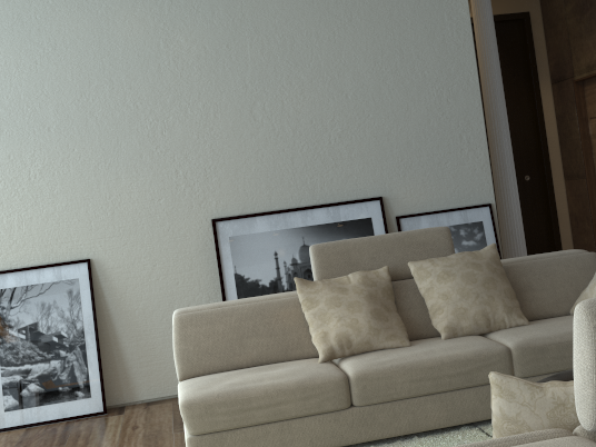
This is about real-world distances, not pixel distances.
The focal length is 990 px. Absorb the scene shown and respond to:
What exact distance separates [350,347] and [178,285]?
2058 millimetres

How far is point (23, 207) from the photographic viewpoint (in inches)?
257

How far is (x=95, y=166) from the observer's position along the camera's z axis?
6589 millimetres

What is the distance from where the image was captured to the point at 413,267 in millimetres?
5225

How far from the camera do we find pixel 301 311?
5164mm

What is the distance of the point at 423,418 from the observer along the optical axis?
15.2 ft

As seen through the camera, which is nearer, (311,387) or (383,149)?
(311,387)

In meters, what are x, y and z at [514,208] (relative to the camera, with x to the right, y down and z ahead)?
(1.64, -0.11, 7.40)

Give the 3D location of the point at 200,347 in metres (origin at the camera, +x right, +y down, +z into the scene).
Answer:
(-0.49, 0.62, 5.04)

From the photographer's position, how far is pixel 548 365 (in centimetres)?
470

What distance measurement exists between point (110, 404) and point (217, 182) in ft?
5.26

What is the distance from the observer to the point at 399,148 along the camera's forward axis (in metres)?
6.86

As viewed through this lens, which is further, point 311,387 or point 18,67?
point 18,67

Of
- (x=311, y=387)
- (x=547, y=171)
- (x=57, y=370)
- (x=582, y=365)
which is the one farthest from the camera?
(x=547, y=171)

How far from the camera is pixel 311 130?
678cm

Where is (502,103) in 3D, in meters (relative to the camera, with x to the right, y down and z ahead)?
(1.55, -0.91, 7.39)

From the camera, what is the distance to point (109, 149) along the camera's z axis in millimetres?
6600

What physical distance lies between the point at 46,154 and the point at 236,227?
1.33 metres

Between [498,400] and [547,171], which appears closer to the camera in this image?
[498,400]

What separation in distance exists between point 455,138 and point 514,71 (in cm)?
352

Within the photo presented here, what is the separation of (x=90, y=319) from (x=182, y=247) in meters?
0.75

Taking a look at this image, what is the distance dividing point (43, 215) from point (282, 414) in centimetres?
273

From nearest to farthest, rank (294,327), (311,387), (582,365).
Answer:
1. (582,365)
2. (311,387)
3. (294,327)
